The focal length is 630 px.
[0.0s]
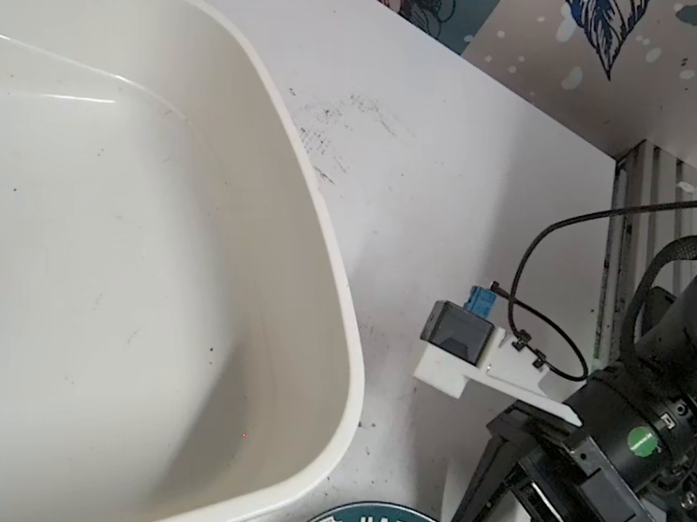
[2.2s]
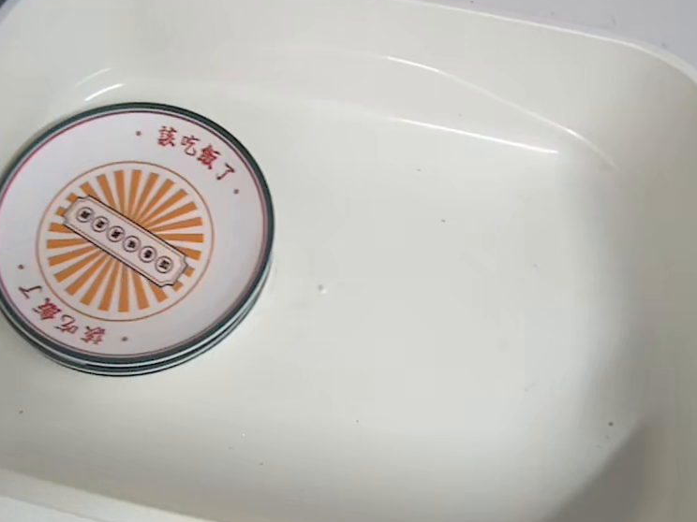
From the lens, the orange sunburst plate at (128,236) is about three hundred ninety-four millimetres away.
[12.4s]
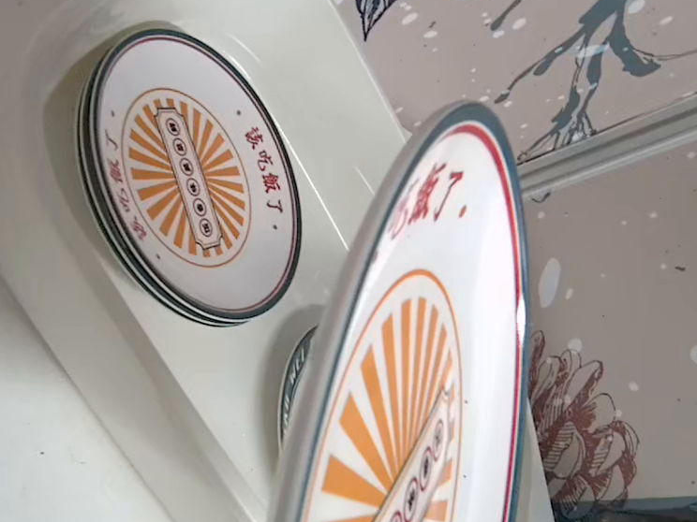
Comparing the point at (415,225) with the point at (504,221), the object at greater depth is the point at (504,221).
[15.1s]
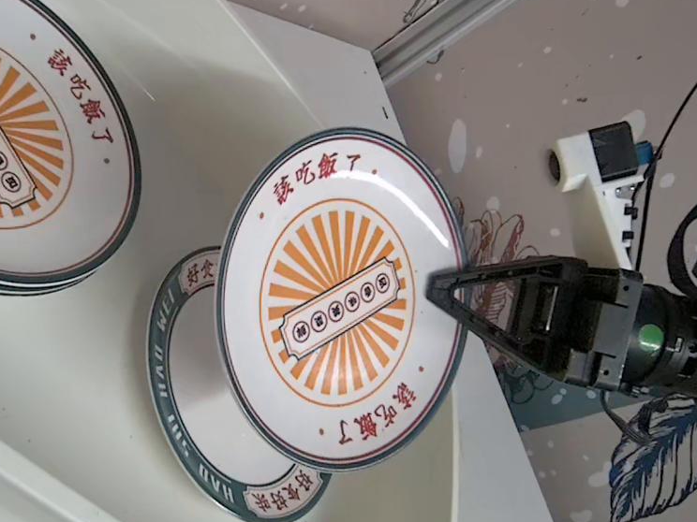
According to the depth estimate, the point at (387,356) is three hundred ninety-three millimetres from the camera.
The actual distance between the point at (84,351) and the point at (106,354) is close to fourteen millimetres.
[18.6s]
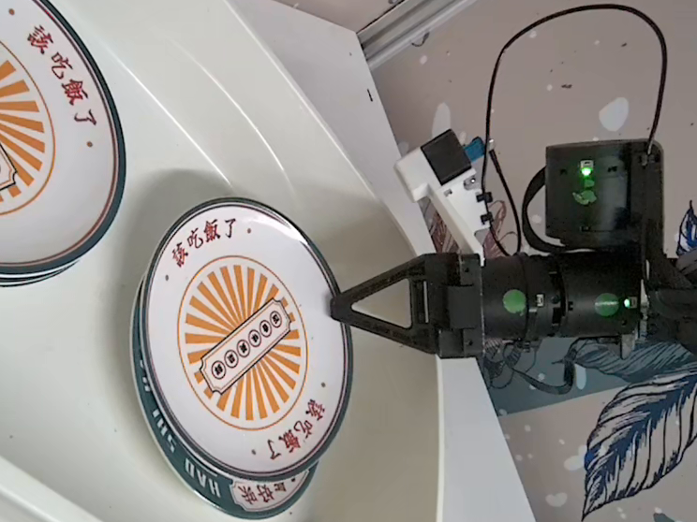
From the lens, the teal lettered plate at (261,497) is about three hundred ninety-six millimetres away.
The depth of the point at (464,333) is four hundred thirty-five millimetres.
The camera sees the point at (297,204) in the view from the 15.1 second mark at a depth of three hundred forty-nine millimetres.
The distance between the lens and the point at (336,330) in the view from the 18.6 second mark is four hundred ninety-six millimetres.
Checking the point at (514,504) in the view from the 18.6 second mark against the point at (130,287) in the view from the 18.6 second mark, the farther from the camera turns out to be the point at (514,504) in the view from the 18.6 second mark.
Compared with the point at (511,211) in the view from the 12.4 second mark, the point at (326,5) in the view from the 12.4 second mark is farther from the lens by two hundred eighty-one millimetres.
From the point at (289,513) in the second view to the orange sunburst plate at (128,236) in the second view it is one hundred eighty-nine millimetres.
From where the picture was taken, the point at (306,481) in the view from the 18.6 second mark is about four hundred forty-one millimetres away.
